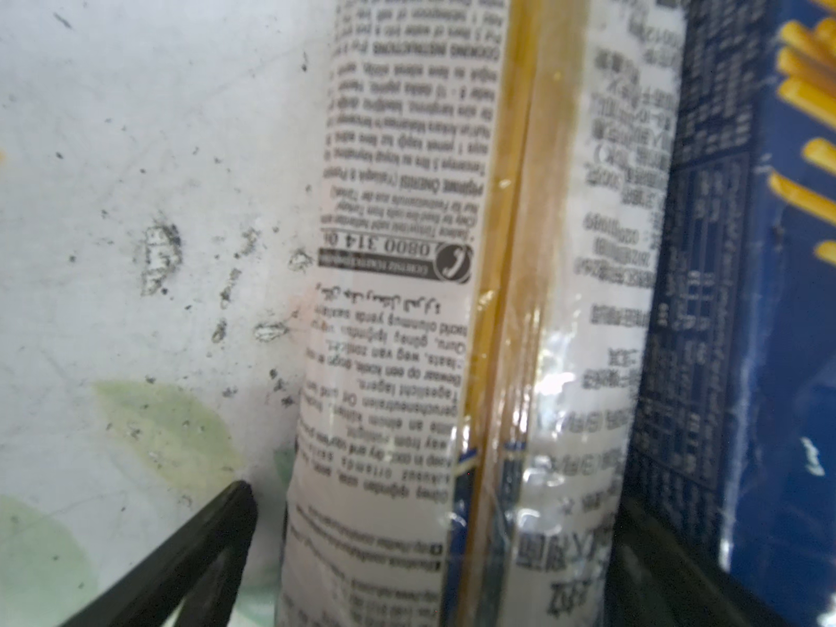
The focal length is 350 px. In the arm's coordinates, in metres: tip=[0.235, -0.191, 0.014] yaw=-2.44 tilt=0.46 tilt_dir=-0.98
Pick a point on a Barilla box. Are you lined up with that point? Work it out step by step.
Barilla box: at (787, 455)
Going straight down, the gripper lands at: (424, 506)
Offset right in the image: about 0.068 m
Offset up in the image: about 0.023 m
Image right, in the arm's axes = (cos(yaw), sin(yaw)) = (cos(-2.44), sin(-2.44)) = (-0.764, -0.645)
Image up, in the arm's axes = (-sin(yaw), cos(yaw)) = (0.645, -0.764)
Move = offset right * image right + offset up * image up = 0.068 * (-0.764, -0.645) + 0.023 * (0.645, -0.764) = (-0.037, -0.061) m
Goal = tip + move = (0.235, -0.191) + (-0.037, -0.061) = (0.198, -0.252) m
Distance to move = sqrt((-0.037)^2 + (-0.061)^2) = 0.071 m
Lined up (within 0.02 m)? 0.071 >= 0.02, so no
